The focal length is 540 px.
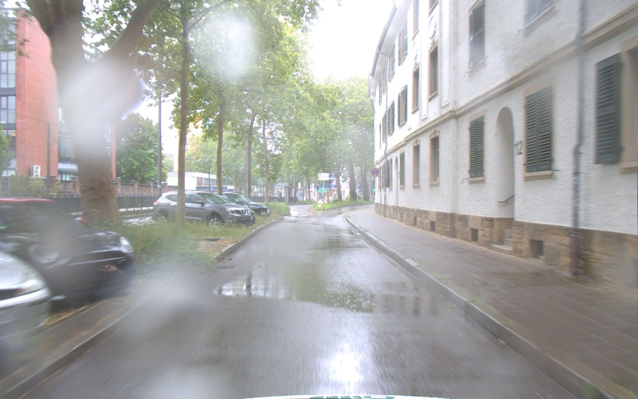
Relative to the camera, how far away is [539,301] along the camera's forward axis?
24.1ft

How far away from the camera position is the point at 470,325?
6785mm

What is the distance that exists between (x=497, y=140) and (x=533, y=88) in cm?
240

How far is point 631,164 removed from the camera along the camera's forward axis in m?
7.64

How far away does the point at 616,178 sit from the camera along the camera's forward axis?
812 centimetres

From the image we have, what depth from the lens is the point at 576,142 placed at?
30.7ft

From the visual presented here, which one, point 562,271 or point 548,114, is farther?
point 548,114

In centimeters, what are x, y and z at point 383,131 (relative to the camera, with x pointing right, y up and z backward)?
(395, 412, -3578)

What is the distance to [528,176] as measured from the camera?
11.2 meters

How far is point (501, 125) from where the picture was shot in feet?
43.5

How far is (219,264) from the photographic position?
12.9m

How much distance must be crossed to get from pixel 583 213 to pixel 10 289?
836 centimetres

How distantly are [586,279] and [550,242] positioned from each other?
1.67 m

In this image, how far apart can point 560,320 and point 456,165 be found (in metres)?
10.8

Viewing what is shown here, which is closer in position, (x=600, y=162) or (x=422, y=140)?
(x=600, y=162)

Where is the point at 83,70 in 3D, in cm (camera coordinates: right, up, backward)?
(-505, 250, -1125)

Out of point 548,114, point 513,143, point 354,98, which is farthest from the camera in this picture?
point 354,98

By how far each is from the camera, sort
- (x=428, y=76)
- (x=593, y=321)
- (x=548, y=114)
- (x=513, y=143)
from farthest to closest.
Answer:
(x=428, y=76) > (x=513, y=143) > (x=548, y=114) > (x=593, y=321)

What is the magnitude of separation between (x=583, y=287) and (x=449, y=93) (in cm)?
1006

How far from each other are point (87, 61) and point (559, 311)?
10.3 m

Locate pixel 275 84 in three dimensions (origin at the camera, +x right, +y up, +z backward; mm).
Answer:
(-2639, 5711, -28854)

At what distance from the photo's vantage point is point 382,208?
35.8m

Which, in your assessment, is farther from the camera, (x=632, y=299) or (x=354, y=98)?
(x=354, y=98)
